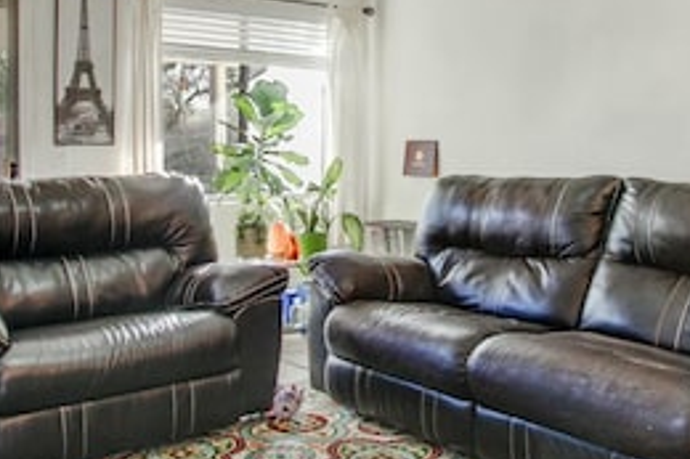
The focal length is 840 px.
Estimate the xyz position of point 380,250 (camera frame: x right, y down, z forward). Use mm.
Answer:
(250, 119, 5481)

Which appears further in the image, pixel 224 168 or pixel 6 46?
pixel 224 168

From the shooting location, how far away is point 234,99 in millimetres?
5351

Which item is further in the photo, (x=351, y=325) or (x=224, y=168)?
(x=224, y=168)

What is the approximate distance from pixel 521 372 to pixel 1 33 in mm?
3311

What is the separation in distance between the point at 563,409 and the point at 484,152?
2.42 m

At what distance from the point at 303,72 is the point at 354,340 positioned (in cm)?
264

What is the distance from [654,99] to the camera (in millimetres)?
3873

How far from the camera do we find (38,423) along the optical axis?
3081 millimetres

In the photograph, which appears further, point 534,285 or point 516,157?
point 516,157

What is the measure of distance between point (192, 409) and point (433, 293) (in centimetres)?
114

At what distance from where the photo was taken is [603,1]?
406 cm

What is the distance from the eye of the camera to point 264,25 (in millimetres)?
5380

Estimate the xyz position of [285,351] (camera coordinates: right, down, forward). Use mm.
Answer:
(-307, 654, 4884)

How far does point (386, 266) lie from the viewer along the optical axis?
3.77m

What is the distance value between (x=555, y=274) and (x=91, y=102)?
2.72 metres

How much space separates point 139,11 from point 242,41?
2.51 feet

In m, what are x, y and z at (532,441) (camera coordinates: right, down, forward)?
(0.62, 0.68, 2.79)

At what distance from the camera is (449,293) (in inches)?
150

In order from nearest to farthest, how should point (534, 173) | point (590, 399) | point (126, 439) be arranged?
point (590, 399) < point (126, 439) < point (534, 173)

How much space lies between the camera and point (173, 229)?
154 inches

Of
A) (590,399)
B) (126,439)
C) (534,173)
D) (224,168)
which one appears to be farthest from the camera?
(224,168)

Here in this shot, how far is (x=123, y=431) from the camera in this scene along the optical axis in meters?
3.25
